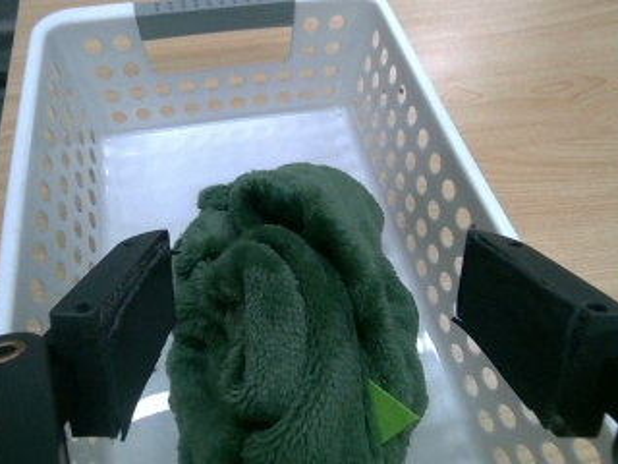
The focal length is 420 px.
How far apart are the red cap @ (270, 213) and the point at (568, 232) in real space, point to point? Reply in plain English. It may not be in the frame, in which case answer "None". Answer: None
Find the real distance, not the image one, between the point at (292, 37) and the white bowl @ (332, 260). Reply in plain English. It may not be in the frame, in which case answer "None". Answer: None
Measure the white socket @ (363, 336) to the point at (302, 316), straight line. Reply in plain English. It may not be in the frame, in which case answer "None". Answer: None
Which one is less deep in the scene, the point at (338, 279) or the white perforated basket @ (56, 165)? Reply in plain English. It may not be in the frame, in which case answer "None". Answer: For the point at (338, 279) versus the white perforated basket @ (56, 165), closer to the camera is the point at (338, 279).
